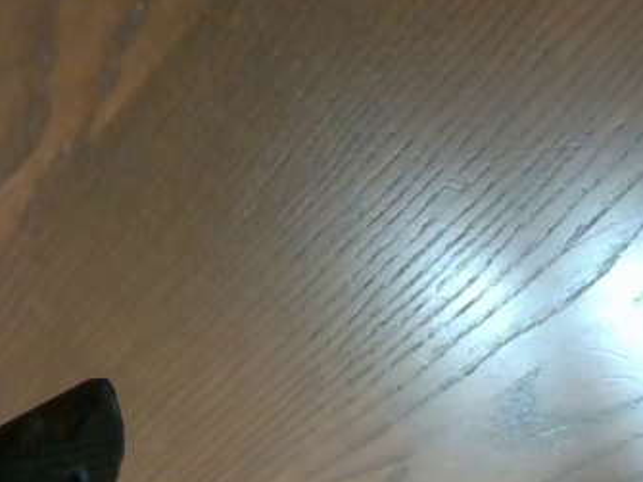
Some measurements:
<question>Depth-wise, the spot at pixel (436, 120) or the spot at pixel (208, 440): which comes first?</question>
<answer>the spot at pixel (436, 120)</answer>
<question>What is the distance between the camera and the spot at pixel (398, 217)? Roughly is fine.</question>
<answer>22 cm</answer>
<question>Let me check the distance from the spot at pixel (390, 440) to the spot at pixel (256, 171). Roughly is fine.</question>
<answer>13 cm</answer>
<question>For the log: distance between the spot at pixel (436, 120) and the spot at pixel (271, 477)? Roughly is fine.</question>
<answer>18 cm</answer>
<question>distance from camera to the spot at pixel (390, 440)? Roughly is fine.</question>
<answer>27 cm</answer>
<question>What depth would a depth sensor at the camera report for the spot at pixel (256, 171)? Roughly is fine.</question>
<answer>23 cm</answer>
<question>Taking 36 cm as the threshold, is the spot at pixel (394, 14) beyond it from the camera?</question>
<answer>no</answer>
